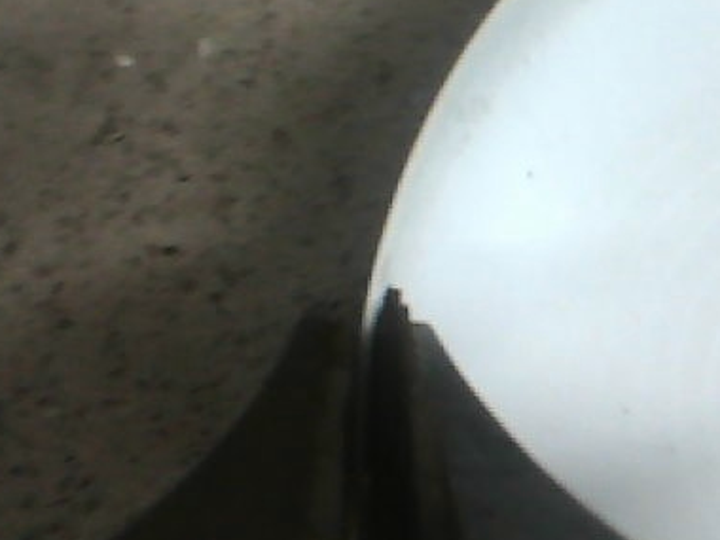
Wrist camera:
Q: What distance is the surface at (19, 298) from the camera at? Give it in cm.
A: about 15.9 centimeters
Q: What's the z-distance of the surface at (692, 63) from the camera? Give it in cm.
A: about 17.5 centimeters
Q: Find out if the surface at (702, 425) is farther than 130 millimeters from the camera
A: yes
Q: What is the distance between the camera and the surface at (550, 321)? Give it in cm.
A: about 16.8 centimeters
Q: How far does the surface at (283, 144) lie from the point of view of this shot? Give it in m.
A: about 0.179 meters
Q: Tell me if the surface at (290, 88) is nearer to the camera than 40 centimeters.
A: yes
